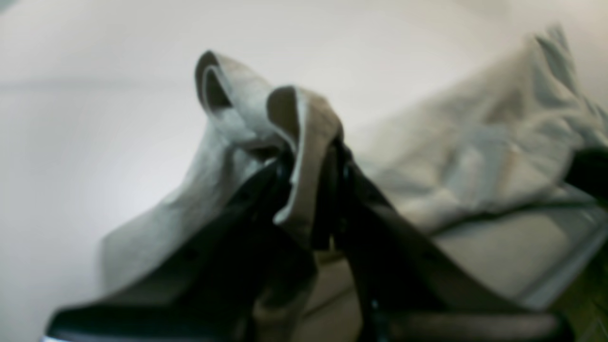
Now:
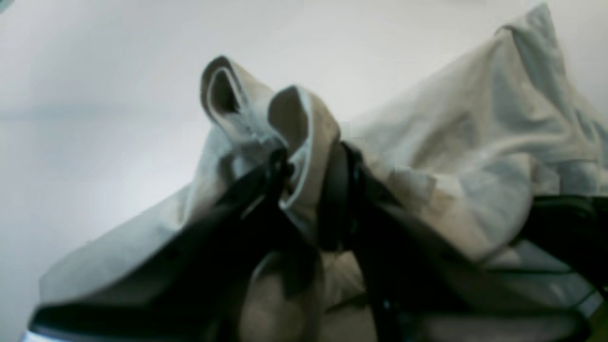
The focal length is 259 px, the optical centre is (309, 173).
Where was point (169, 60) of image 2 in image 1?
[240, 34]
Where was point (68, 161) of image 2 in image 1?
[153, 118]
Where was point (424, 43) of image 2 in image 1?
[459, 30]
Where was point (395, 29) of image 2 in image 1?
[435, 19]
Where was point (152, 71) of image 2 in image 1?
[224, 42]
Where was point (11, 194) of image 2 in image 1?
[94, 147]
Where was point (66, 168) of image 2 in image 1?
[153, 124]
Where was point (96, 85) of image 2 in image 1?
[169, 52]
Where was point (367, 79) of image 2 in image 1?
[420, 56]
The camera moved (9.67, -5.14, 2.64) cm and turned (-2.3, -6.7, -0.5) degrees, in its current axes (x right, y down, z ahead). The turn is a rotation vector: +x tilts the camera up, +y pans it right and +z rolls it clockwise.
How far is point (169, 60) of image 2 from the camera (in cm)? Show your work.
In image 1: (240, 34)
Lens distortion: small
Without the rotation = (240, 34) rotated by (2.3, 6.7, 0.5) degrees = (272, 23)
Disparity in x = 272 - 169 = 103 px
Pixels from centre = 272 - 309 = -37 px
Depth = (focal length * move right - pixels from centre * move ahead) / disparity = (259 * 9.67 - (-37) * 2.64) / 103 = (2504.53 - (-97.68)) / 103 = 2602.21 / 103 = 25.3 cm
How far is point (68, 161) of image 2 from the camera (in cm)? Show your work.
In image 1: (153, 118)
Lens distortion: small
Without the rotation = (153, 118) rotated by (2.3, 6.7, 0.5) degrees = (191, 110)
Disparity in x = 191 - 68 = 123 px
Pixels from centre = 191 - 309 = -118 px
Depth = (focal length * move right - pixels from centre * move ahead) / disparity = (259 * 9.67 - (-118) * 2.64) / 123 = (2504.53 - (-311.52)) / 123 = 2816.05 / 123 = 22.9 cm
